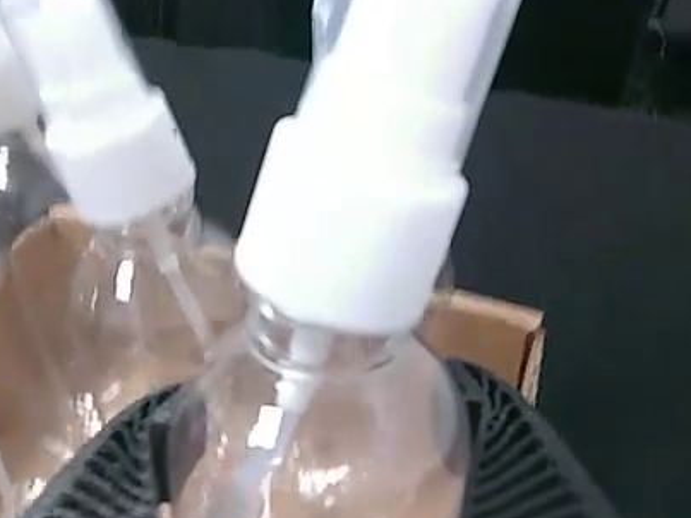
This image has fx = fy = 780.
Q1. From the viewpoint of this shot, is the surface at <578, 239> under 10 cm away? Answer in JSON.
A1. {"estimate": false}

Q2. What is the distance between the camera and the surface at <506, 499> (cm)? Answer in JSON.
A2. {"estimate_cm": 9.5}

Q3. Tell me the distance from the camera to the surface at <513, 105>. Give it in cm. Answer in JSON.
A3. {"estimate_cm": 34.3}

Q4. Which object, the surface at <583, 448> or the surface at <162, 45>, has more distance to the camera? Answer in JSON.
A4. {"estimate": "surface at <162, 45>"}

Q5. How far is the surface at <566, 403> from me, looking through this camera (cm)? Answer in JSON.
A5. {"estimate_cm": 23.2}

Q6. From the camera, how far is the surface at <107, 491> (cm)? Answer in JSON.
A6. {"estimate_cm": 9.8}

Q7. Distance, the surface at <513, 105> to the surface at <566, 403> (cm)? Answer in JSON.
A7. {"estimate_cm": 15.7}

